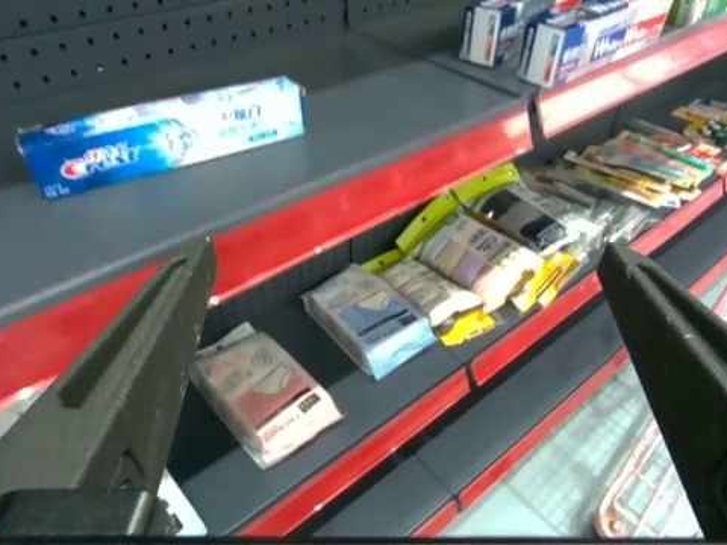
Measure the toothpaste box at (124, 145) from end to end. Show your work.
Actual size ~ 20.5 cm
Endpoints: (28, 166), (302, 107)
Apparent size = sqrt((302 - 28)**2 + (166 - 107)**2) = 280 px
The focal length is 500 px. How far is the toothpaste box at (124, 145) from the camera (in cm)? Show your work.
Distance = focal length * actual size / apparent size = 500 * 20.5 / 280 = 36.6 cm
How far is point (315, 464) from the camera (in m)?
0.665
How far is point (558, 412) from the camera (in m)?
1.193
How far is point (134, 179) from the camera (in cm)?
38.5
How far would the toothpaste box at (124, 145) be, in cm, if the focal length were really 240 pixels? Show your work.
Distance = focal length * actual size / apparent size = 240 * 20.5 / 280 = 17.6 cm
